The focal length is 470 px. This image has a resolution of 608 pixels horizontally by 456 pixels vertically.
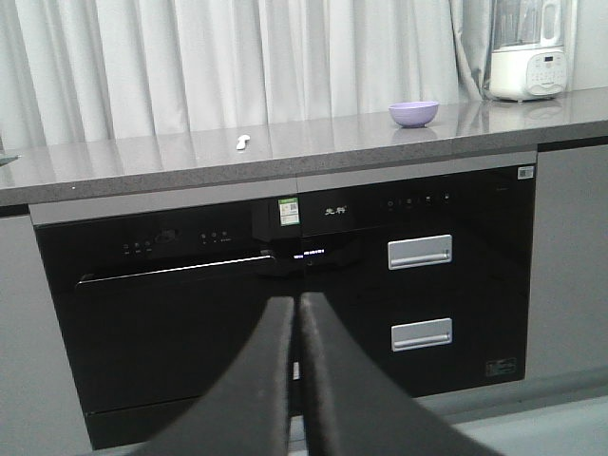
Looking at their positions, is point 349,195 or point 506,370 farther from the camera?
point 506,370

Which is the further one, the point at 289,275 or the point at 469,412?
the point at 469,412

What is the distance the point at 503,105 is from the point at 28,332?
1484 millimetres

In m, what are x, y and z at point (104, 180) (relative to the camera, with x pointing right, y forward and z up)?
(-0.408, 1.020, 0.062)

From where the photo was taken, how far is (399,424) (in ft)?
0.216

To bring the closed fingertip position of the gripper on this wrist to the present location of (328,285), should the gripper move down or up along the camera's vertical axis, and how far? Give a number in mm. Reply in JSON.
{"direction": "down", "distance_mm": 161}

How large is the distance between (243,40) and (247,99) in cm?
19.1

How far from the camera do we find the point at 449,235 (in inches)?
46.25

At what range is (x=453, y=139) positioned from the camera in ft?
3.568

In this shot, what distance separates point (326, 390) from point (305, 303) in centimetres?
3.6

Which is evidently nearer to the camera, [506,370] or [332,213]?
[332,213]

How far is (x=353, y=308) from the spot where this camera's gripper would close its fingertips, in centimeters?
111.2

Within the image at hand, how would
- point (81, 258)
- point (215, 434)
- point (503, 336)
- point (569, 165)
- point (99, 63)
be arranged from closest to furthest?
1. point (215, 434)
2. point (81, 258)
3. point (569, 165)
4. point (503, 336)
5. point (99, 63)

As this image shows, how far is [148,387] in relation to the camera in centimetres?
117.8

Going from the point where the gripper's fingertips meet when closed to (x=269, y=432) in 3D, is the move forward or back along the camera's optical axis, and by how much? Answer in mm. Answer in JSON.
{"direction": "back", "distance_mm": 57}

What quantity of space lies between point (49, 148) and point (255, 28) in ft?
2.563

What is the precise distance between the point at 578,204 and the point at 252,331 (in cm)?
87.1

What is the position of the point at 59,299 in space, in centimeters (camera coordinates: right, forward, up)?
(-53.2, 107.7, -20.6)

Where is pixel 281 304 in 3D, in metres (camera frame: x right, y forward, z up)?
(-0.003, 0.112, -0.023)

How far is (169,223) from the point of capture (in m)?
1.069

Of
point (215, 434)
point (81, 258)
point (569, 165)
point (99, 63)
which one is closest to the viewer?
point (215, 434)

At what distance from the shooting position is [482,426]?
1.332 metres

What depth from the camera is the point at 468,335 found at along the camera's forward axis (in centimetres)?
127.0

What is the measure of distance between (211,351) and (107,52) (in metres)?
1.014

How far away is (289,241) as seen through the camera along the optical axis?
3.683 ft

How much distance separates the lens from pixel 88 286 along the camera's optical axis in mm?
1077

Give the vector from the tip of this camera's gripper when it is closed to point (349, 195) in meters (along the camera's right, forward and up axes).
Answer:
(0.129, 0.989, 0.062)
